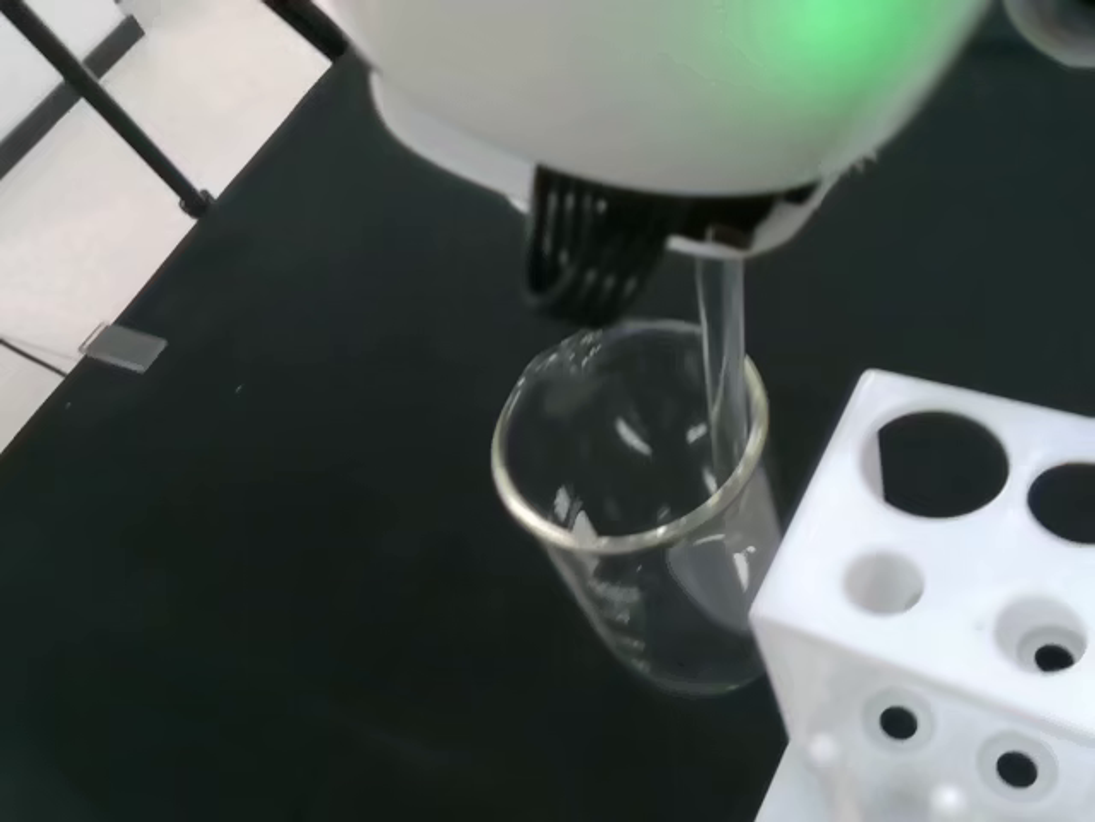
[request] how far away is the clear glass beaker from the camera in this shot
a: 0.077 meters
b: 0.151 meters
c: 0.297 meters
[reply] c
